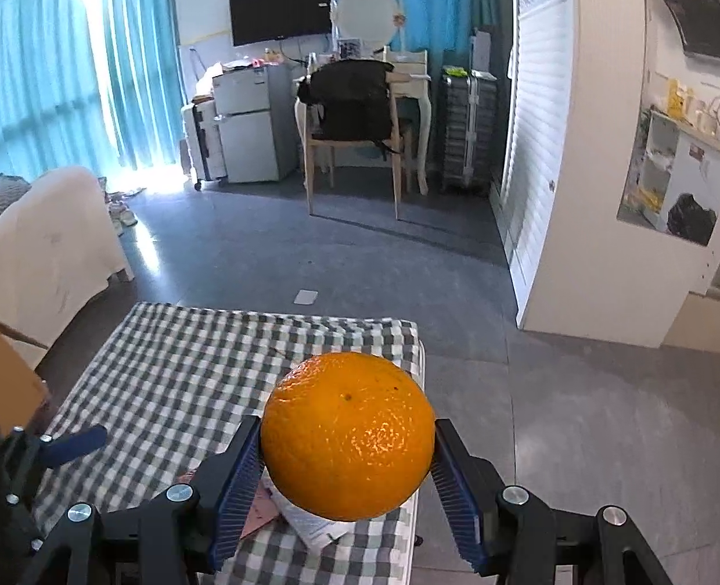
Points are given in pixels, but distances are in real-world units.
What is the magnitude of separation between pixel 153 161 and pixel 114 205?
84.3 centimetres

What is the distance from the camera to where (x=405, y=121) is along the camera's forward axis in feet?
5.703

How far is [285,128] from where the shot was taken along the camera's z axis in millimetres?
2222

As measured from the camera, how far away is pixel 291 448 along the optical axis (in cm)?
9.0

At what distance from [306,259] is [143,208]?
66.10 inches

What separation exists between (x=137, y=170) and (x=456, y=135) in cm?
289.8

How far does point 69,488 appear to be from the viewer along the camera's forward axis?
20.3 centimetres

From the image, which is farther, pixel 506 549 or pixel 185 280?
pixel 185 280

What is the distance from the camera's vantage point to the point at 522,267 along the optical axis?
1202 millimetres

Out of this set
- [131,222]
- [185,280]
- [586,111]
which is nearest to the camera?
[586,111]

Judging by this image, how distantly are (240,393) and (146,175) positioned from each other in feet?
11.205

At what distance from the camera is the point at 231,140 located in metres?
2.138

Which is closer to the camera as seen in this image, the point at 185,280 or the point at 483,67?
the point at 185,280

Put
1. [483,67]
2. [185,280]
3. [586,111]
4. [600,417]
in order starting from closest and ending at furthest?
[586,111] < [600,417] < [185,280] < [483,67]

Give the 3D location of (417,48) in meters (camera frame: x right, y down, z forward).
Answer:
(0.367, -1.531, 1.842)

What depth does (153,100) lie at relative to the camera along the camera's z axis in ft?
8.053

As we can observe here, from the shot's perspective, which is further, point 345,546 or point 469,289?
point 469,289

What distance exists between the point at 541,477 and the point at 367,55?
7.448 feet

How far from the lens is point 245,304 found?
1262 mm

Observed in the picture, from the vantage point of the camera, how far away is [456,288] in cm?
129.8

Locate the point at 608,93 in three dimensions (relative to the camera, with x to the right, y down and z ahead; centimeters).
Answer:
(60.3, -50.4, 61.9)

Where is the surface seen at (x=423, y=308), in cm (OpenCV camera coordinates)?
(21.4, 5.3, 120.9)

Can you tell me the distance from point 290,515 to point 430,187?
6.932ft
